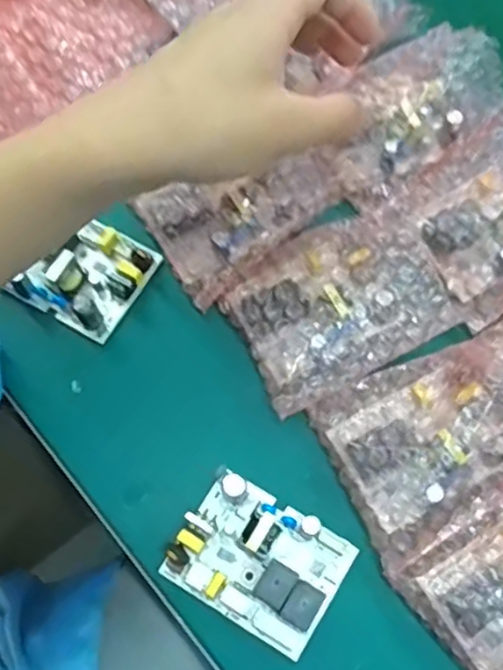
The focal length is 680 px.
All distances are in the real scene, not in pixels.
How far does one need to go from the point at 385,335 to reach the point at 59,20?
27.1 centimetres

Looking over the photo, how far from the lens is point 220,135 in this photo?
0.965ft

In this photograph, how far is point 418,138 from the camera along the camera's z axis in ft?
1.33

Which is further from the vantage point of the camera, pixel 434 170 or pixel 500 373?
pixel 434 170

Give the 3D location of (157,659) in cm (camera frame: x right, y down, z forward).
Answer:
(-5.8, 20.1, 40.5)

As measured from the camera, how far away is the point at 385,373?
1.179 ft

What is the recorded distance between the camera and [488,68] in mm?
392

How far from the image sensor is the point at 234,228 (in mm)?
381

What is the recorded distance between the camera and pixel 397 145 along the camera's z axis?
0.40 metres

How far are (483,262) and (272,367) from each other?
0.13m

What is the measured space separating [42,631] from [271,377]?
9.84 inches

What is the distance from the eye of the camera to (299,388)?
1.149 feet

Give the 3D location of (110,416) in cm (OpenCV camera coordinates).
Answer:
(-7.7, 4.5, 37.4)

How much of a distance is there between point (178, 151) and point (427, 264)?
5.76 inches

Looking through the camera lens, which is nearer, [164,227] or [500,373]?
[500,373]

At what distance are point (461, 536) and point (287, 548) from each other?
87mm

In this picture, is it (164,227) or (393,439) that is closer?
(393,439)

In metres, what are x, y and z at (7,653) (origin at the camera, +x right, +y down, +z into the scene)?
(-0.167, 0.218, 0.450)

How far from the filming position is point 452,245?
37.4 centimetres

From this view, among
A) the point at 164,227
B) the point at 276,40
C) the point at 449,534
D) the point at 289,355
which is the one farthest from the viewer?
the point at 164,227

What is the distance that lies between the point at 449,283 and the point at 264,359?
4.40 inches

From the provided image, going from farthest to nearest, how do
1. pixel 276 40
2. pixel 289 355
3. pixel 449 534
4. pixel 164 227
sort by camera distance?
pixel 164 227 > pixel 289 355 > pixel 449 534 > pixel 276 40

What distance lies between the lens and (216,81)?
28.4 centimetres
